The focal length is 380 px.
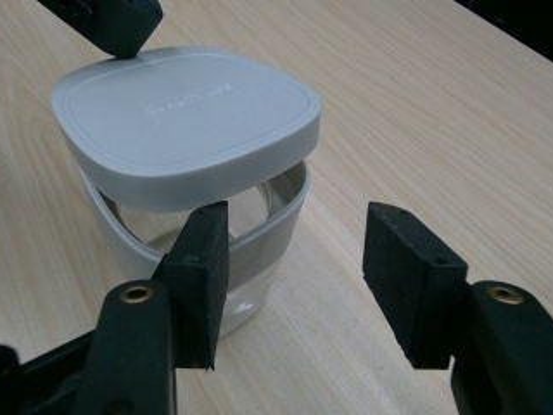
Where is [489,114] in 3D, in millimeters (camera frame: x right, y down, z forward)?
(205, -89, 365)

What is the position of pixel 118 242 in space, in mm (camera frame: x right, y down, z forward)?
(-45, 10, 107)

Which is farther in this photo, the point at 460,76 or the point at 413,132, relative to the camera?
the point at 460,76

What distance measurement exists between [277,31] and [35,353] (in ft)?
1.140

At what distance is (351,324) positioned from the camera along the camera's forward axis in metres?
0.217

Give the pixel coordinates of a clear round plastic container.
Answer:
(261, 260)

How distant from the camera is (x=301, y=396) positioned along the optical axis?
7.46 inches

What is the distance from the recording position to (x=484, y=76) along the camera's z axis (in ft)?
1.327

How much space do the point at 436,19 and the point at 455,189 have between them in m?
0.280

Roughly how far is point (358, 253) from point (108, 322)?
0.203 meters

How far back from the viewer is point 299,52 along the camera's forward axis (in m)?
0.371

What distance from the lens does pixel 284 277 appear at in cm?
22.6

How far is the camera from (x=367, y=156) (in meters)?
0.301

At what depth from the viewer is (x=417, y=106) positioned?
1.154ft

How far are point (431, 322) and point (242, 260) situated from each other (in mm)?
70

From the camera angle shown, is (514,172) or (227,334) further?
(514,172)

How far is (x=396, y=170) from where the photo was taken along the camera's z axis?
29.8 centimetres

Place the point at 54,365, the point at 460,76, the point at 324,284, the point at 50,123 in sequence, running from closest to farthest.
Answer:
the point at 54,365
the point at 324,284
the point at 50,123
the point at 460,76
